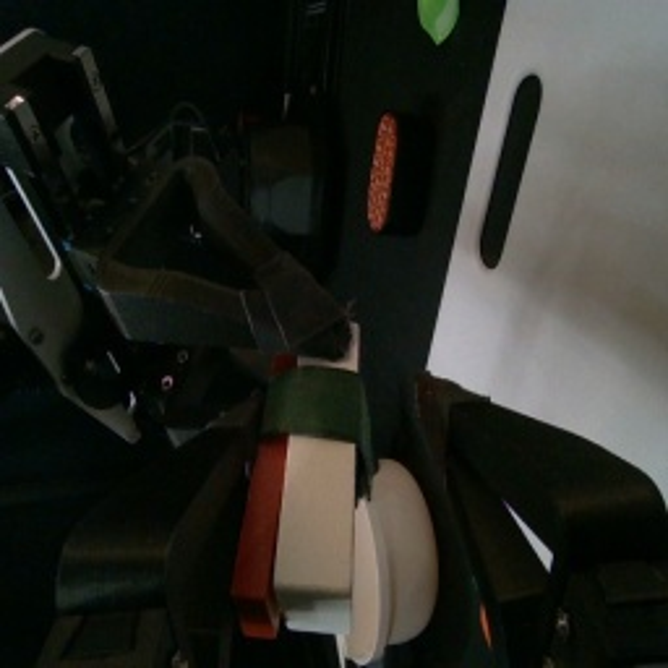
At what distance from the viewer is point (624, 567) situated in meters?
0.07

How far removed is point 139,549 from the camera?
70mm

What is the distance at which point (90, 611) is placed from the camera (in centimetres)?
6.9

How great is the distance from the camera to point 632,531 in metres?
0.07

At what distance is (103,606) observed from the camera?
6.9 cm

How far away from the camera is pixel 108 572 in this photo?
6.9 cm

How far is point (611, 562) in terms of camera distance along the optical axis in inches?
2.82

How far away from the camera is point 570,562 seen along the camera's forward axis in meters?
0.07

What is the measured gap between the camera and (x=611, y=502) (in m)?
0.07
